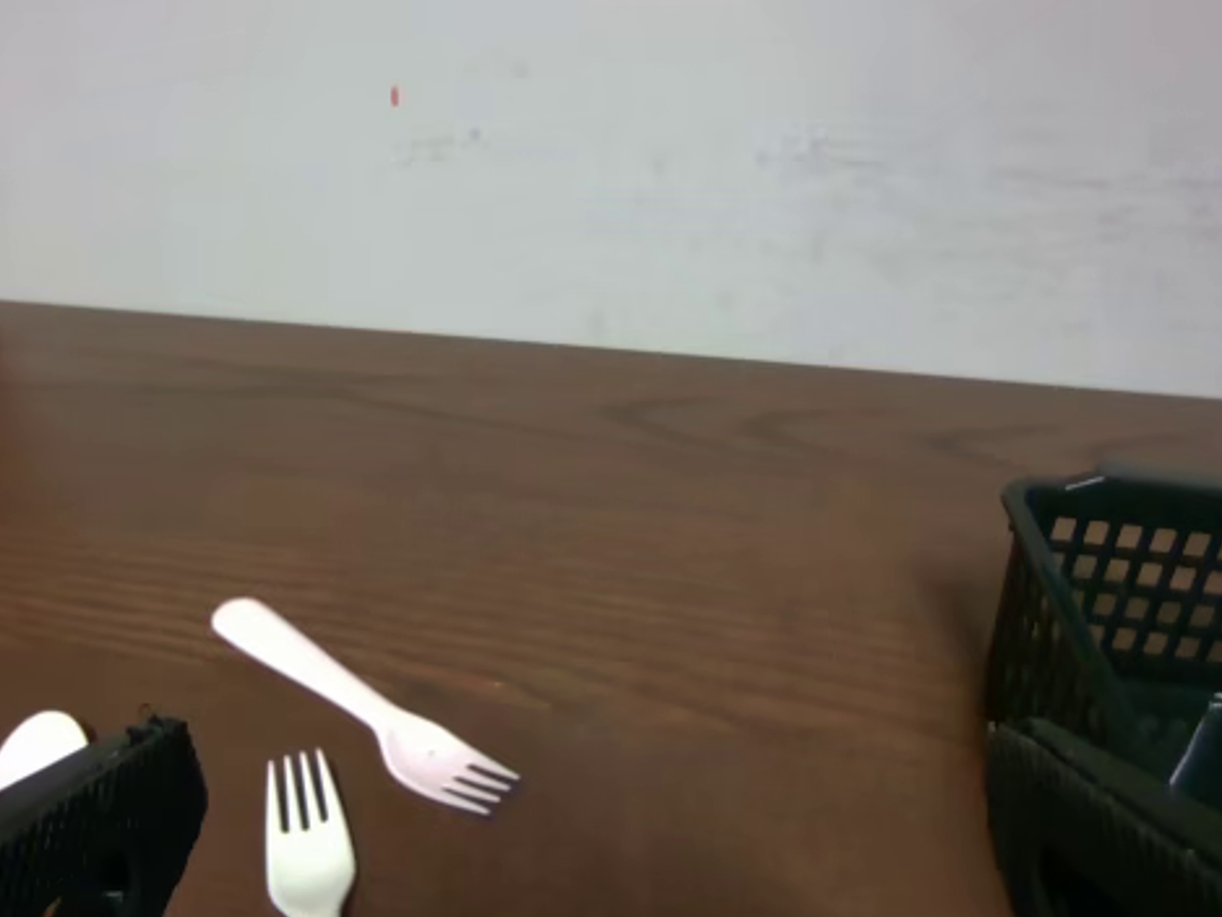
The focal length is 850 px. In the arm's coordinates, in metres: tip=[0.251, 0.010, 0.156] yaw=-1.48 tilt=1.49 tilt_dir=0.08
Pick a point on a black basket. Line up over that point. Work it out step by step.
Black basket: at (1207, 618)
Where the gripper would land: below the image
Offset right in the image ≈ 0.252 m
Offset up in the image ≈ 0.186 m
Image right, in the arm's axes = (cos(yaw), sin(yaw)) = (cos(-1.48), sin(-1.48)) = (0.091, -0.996)
Image up, in the arm's axes = (-sin(yaw), cos(yaw)) = (0.996, 0.091)
Move = offset right × image right + offset up × image up = 0.252 × (0.091, -0.996) + 0.186 × (0.996, 0.091) = (0.208, -0.234) m
Target = tip + move = (0.251, 0.010) + (0.208, -0.234) = (0.459, -0.224) m
Distance to move = √(0.208² + (-0.234)²) = 0.313 m
Lined up already (within 0.02 m)? 0.313 ≥ 0.02, so no
